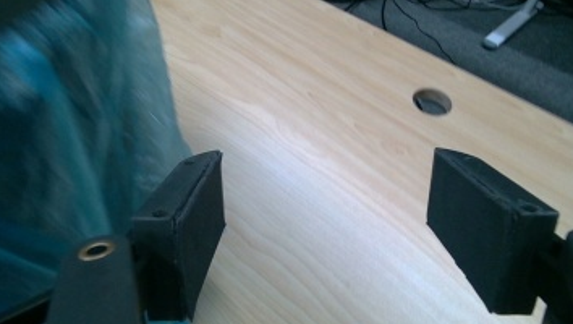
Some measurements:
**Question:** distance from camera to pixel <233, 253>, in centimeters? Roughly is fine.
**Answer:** 33 centimeters, roughly.

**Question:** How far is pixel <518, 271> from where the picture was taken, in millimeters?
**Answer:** Close to 70 millimeters.

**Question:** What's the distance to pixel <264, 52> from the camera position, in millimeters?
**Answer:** The depth is 494 millimeters.

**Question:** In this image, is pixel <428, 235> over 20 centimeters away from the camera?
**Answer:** yes

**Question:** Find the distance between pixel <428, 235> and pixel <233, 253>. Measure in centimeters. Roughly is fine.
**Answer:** Estimated: 18 centimeters.

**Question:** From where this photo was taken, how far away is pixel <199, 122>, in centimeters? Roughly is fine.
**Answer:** Approximately 42 centimeters.

